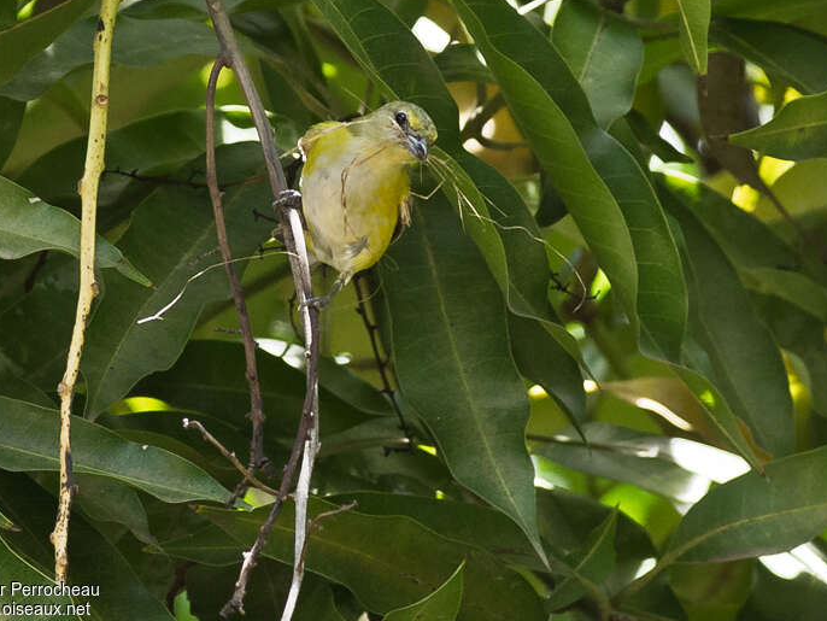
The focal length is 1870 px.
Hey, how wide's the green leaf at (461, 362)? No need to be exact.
About 4 cm across.
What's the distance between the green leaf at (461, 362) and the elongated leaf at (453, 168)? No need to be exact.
Roughly 9 cm.
